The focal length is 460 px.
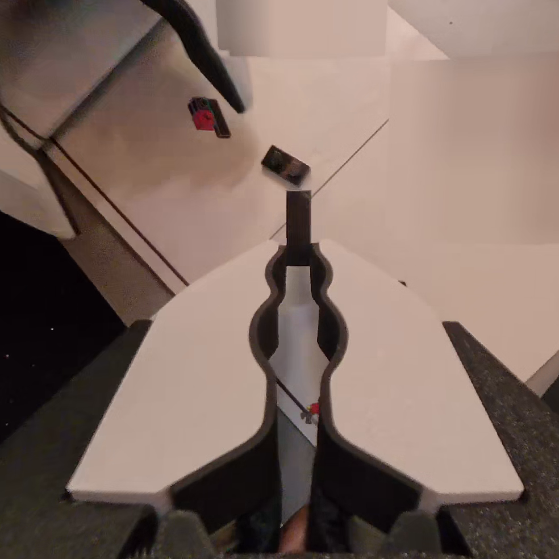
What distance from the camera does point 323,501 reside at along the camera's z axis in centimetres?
14.8

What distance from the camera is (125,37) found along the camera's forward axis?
0.169m

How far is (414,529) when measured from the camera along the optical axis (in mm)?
58

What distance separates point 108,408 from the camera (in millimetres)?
77

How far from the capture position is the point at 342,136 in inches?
6.32

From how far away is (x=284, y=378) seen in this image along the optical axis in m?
0.158

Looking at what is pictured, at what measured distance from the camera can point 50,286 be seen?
0.188 metres

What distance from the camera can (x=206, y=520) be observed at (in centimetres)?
7.1
